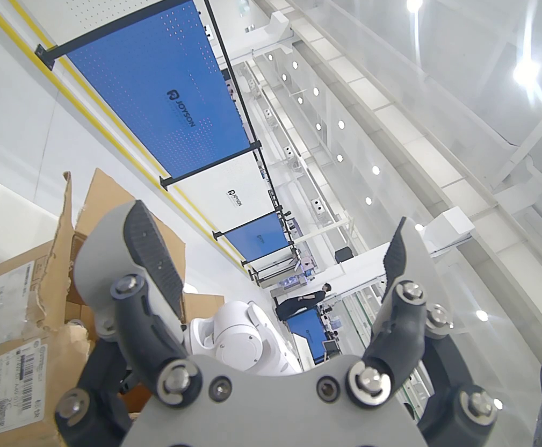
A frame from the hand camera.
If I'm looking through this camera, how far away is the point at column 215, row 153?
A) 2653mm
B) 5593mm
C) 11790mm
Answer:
A
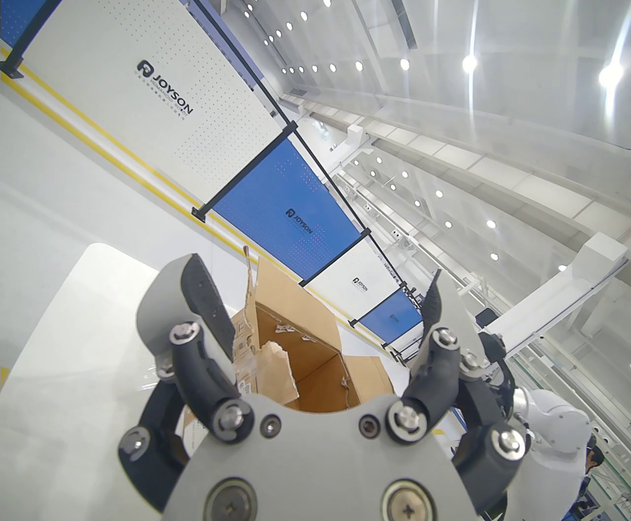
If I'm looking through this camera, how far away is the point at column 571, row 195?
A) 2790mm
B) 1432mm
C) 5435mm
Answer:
C
